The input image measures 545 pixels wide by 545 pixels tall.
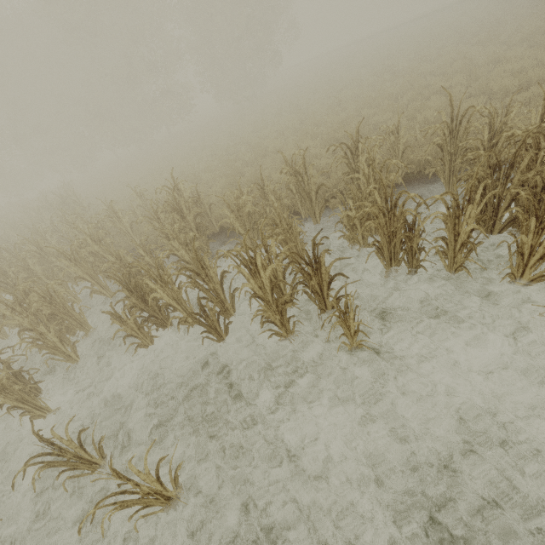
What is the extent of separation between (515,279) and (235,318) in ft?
14.9

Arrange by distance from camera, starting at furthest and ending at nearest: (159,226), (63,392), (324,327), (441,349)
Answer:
1. (159,226)
2. (63,392)
3. (324,327)
4. (441,349)

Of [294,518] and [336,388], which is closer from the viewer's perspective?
[294,518]

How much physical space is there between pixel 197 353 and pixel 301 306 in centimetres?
218

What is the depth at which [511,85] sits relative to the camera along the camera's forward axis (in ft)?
25.5

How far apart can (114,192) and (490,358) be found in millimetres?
20146

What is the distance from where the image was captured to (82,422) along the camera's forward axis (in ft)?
16.1

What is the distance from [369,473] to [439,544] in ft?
2.53

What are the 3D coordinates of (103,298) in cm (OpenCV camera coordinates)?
(-495, 76, 798)

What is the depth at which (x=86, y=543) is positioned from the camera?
3.51m

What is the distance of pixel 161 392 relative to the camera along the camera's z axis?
481 cm

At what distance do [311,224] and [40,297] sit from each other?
663cm

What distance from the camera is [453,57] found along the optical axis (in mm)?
12594

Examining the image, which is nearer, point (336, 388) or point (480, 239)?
point (336, 388)

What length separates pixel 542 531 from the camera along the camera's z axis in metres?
2.46

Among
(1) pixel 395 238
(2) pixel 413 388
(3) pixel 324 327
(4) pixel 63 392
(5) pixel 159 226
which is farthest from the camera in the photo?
(5) pixel 159 226

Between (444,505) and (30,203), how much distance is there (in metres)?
25.5

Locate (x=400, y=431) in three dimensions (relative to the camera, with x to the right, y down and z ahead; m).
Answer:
(1.56, 1.93, 3.31)

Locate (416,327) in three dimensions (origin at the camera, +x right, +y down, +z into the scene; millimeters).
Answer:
(2208, 840, 4168)

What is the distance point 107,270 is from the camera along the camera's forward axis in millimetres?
7977

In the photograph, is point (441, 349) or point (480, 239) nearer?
point (441, 349)

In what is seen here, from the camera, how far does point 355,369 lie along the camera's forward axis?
4.02 meters

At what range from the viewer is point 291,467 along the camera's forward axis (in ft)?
11.2
